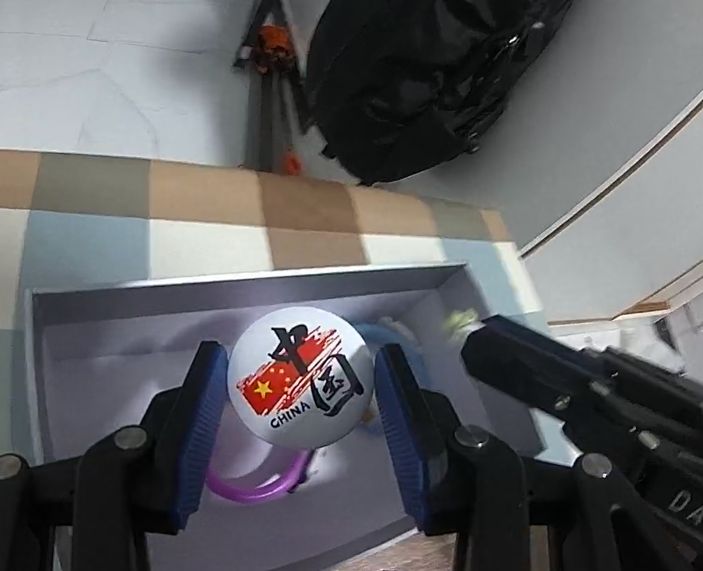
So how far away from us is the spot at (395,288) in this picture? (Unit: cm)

Approx. 19.6 cm.

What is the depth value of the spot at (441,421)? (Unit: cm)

Approx. 8.9 cm.

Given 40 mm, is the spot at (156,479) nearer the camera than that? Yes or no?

No.

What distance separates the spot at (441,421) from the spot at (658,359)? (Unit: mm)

Approx. 1523 mm.

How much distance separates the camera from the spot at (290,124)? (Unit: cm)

Approx. 91.5 cm.

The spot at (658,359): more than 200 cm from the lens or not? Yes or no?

No.

